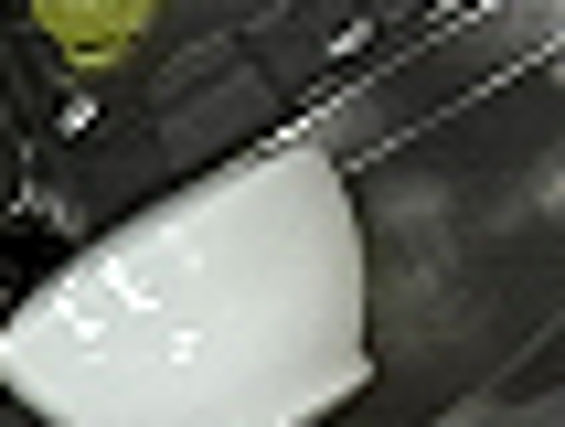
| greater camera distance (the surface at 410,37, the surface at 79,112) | the surface at 79,112 |
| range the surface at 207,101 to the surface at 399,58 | 17.2cm |
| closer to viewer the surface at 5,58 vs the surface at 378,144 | the surface at 378,144 |
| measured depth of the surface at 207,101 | 76.1cm |
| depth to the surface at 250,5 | 76.6cm |
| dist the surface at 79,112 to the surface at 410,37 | 28.9cm |
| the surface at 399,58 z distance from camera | 64.6cm |
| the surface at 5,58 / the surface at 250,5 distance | 19.8cm |
